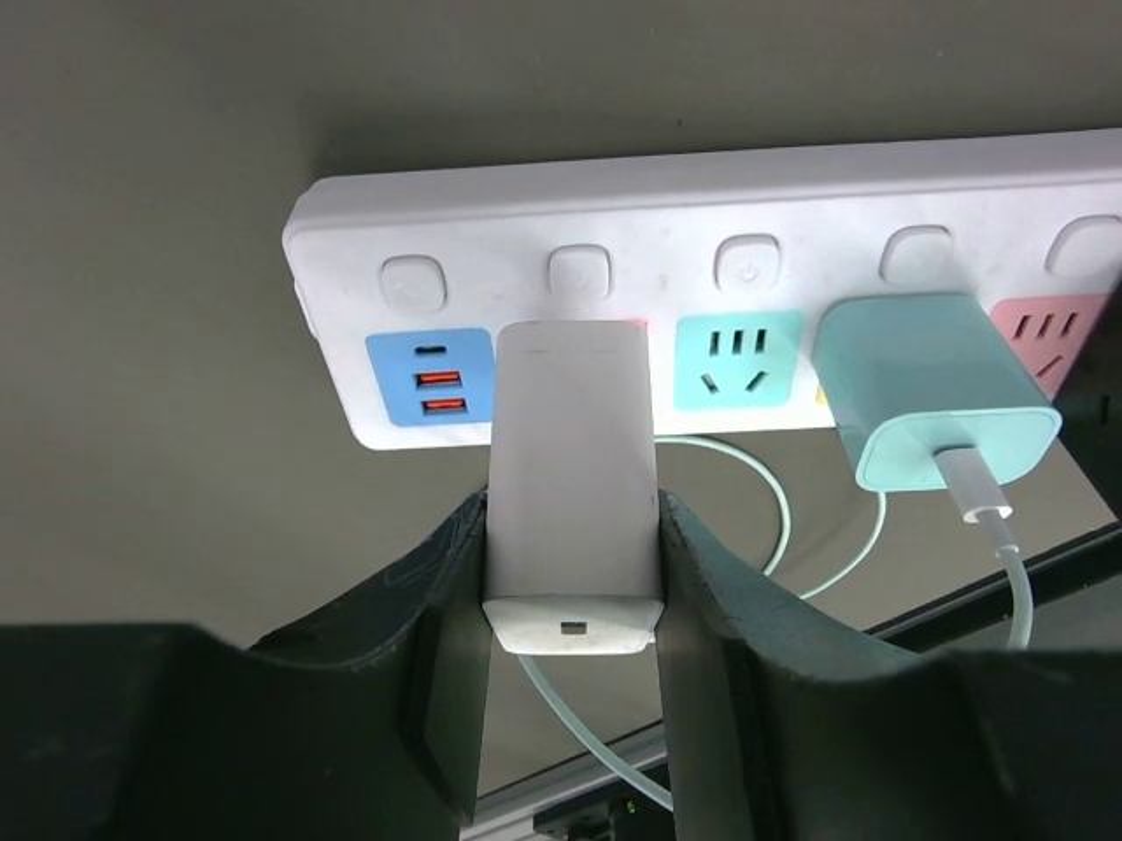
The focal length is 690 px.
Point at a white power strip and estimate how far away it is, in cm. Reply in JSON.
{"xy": [738, 244], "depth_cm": 16.4}
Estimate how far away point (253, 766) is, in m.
0.045
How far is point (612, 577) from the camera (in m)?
0.111
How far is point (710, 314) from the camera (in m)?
0.180
